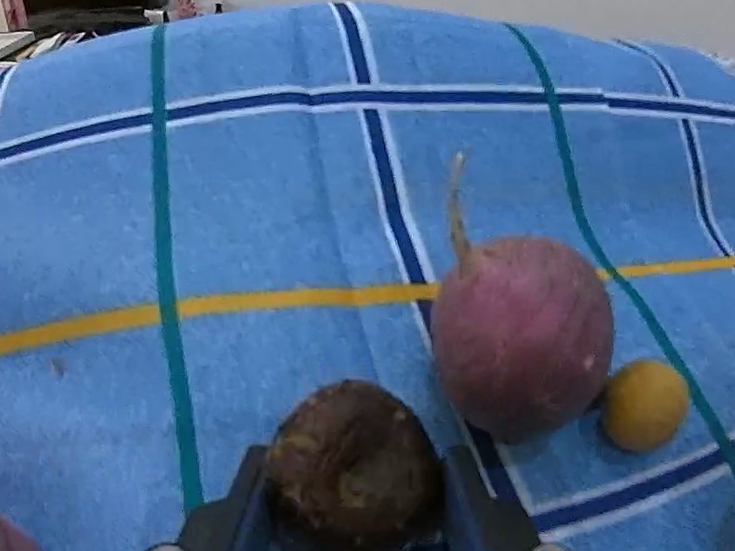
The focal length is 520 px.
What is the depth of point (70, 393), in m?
0.13
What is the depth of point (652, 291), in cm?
17.1
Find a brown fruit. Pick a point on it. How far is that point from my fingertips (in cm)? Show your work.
Where the fingertips would meet: at (359, 465), depth ≈ 13.1 cm
Brown fruit: at (353, 480), depth ≈ 10.1 cm
Ahead = object depth − fingertip depth = 10.1 − 13.1 = -3.0 cm
Right of the fingertips ≈ -0.1 cm
Down from the fingertips ≈ -0.5 cm
Total distance = √(ahead² + right² + down²) = √((-3.0)² + (-0.1)² + (-0.5)²) = 3.0 cm
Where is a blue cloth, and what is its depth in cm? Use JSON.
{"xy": [79, 227], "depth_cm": 15.1}
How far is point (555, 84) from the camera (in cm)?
18.8
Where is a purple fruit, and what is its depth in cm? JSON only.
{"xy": [522, 337], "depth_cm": 10.9}
